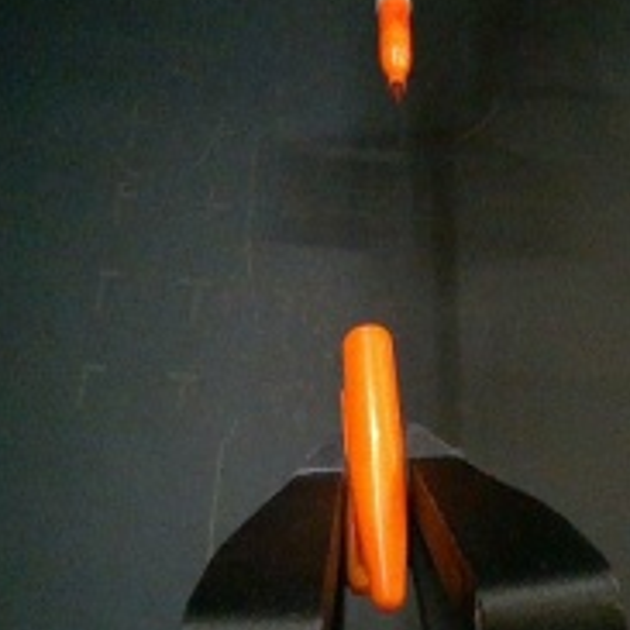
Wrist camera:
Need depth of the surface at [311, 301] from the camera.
Approx. 0.294 m.
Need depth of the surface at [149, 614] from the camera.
Approx. 0.240 m.
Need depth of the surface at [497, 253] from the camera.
Approx. 0.304 m.
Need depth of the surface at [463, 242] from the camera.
Approx. 0.307 m.
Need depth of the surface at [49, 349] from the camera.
Approx. 0.288 m.
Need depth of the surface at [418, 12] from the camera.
Approx. 0.373 m.
